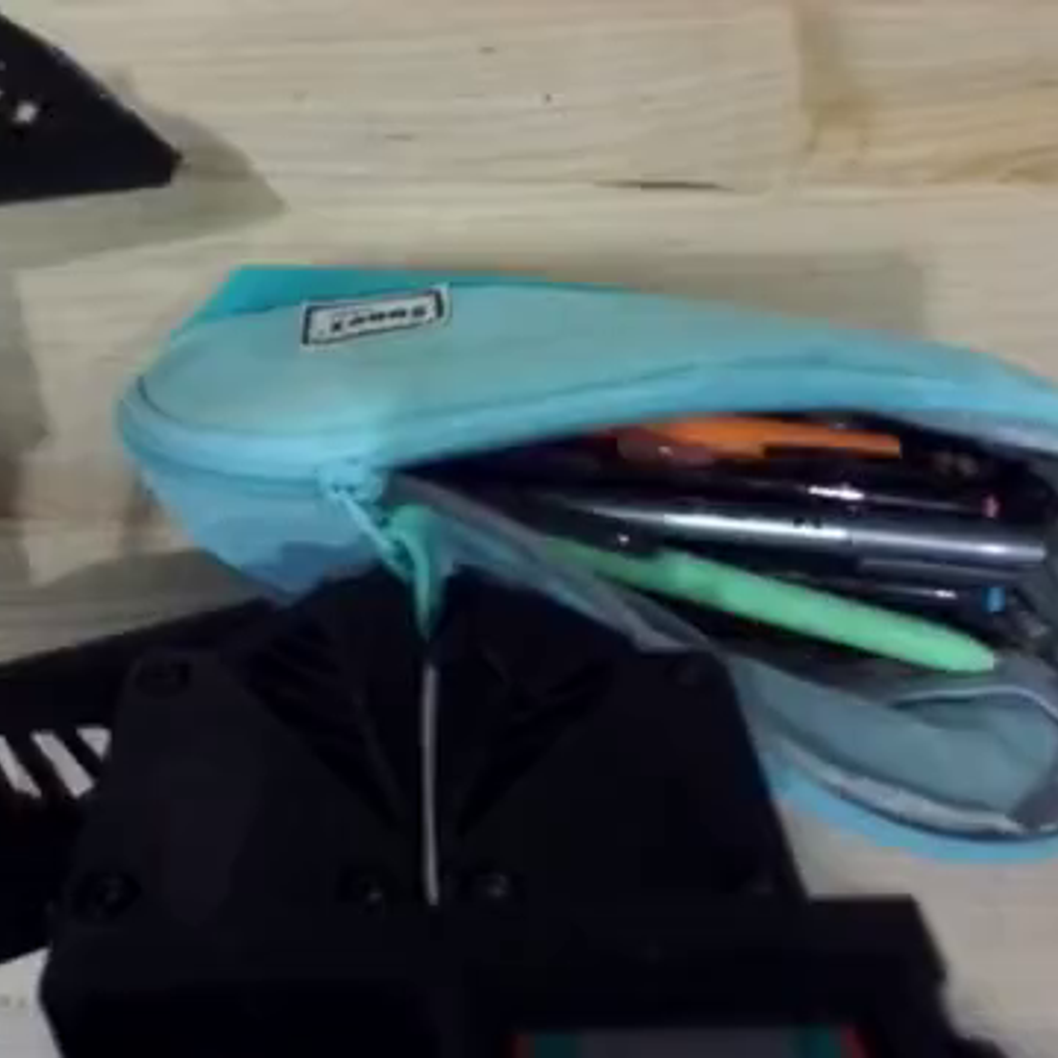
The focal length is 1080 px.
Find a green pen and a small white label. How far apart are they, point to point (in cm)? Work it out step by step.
Green pen: pixel (794, 606), depth: about 23.7 cm
Small white label: pixel (336, 321), depth: about 22.4 cm
Offset across the image: about 11.7 cm
Depth offset = 23.7 - 22.4 = 1.3 cm
Distance = sqrt(offset across the image^2 + depth offset^2) = sqrt(11.7^2 + 1.3^2) = 11.8 cm
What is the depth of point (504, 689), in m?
0.168
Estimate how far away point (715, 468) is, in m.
0.250
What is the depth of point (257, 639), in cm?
17.0
